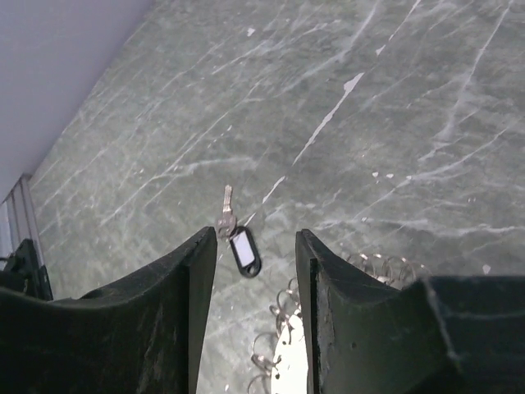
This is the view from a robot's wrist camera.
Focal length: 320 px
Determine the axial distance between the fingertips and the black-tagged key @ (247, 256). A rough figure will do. Roughly 5cm ahead of the tips.
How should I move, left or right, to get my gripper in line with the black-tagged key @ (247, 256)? I'm going with left.
